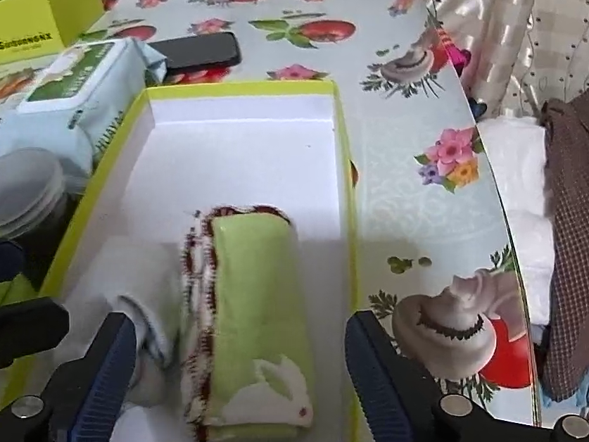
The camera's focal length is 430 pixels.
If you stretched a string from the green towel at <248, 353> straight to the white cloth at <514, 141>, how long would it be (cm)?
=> approx. 48.8 cm
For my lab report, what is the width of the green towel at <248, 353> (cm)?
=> approx. 5.1 cm
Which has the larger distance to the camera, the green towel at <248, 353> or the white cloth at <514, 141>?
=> the white cloth
